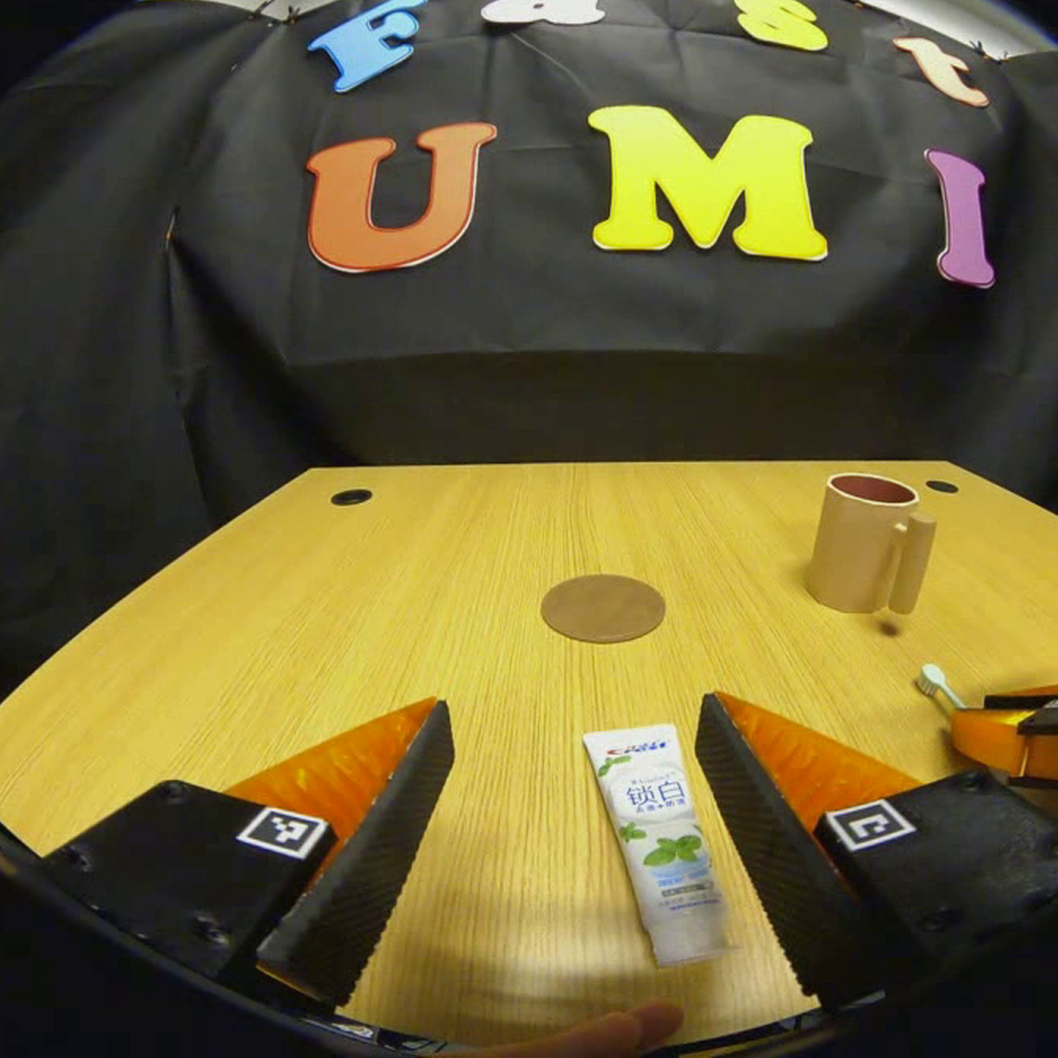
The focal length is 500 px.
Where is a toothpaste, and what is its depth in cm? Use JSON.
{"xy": [659, 843], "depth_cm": 15.5}
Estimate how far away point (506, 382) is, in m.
0.647
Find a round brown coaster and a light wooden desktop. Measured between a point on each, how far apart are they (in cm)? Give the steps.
Round brown coaster: at (602, 609), depth ≈ 34.5 cm
Light wooden desktop: at (332, 618), depth ≈ 32.3 cm
Offset in the image plane ≈ 19.4 cm
Depth offset = 34.5 - 32.3 = 2.2 cm
Total distance = √(offset in the image plane² + depth offset²) = √(19.4² + 2.2²) = 19.5 cm
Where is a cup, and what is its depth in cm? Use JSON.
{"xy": [866, 543], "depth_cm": 29.7}
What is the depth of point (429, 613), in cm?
33.7
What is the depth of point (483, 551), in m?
0.437
